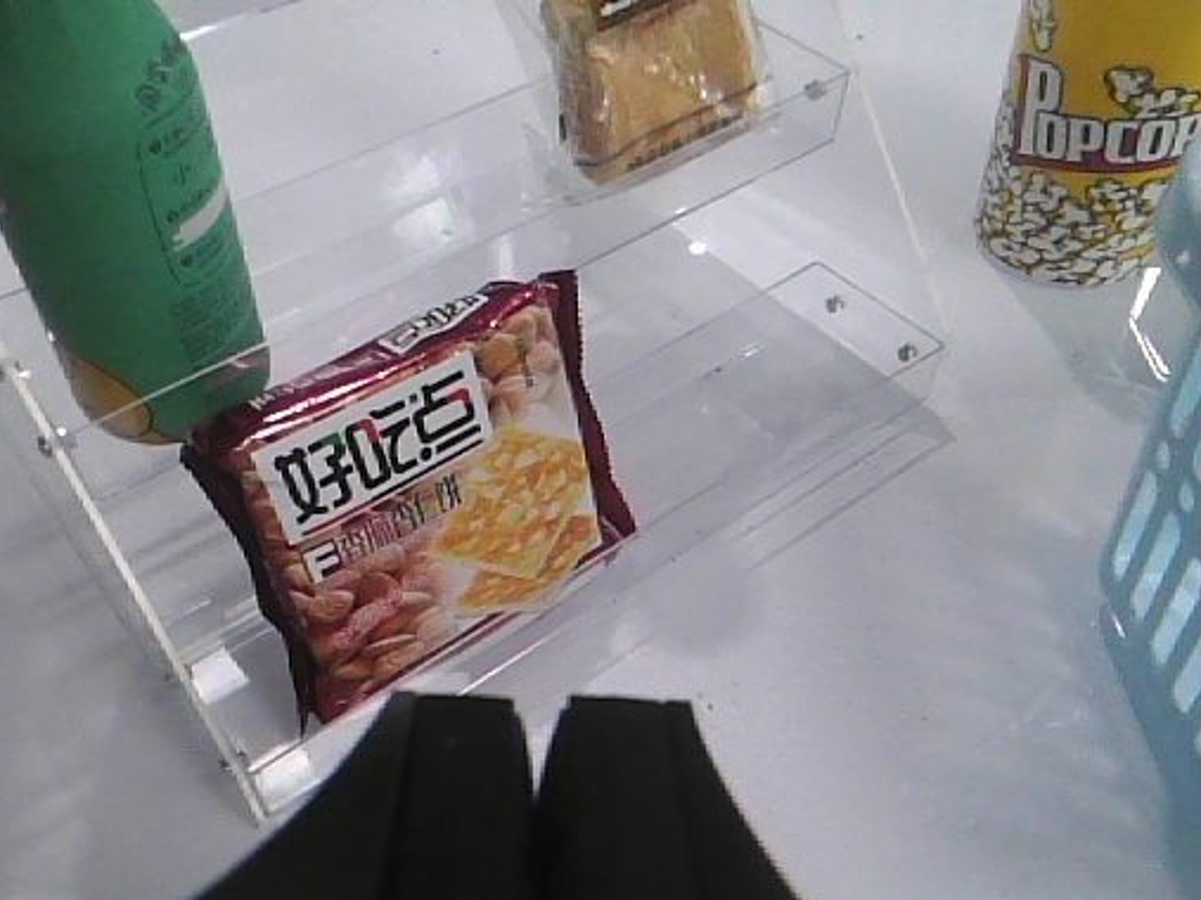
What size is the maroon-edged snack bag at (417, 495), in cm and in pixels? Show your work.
Actual span ≈ 13.7 cm
Edges: (253, 576), (593, 409)
Apparent span = √((593 − 253)² + (576 − 409)²) = 379 px
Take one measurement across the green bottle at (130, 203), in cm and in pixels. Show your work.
Actual span ≈ 6.2 cm
Edges: (7, 234), (223, 180)
Apparent span = √((223 − 7)² + (234 − 180)²) = 223 px
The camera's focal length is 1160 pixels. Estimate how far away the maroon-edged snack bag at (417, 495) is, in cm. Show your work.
Depth = focal length × actual span / apparent span = 1160 × 13.7 / 379 = 41.9 cm
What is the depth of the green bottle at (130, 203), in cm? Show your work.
Depth = focal length × actual span / apparent span = 1160 × 6.2 / 223 = 32.3 cm
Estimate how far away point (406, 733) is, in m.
0.10
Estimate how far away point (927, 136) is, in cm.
67.7
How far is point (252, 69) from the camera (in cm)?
74.5
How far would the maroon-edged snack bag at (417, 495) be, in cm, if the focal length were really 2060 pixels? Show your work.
Depth = focal length × actual span / apparent span = 2060 × 13.7 / 379 = 74.5 cm
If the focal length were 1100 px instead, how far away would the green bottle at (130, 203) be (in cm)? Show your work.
Depth = focal length × actual span / apparent span = 1100 × 6.2 / 223 = 30.6 cm
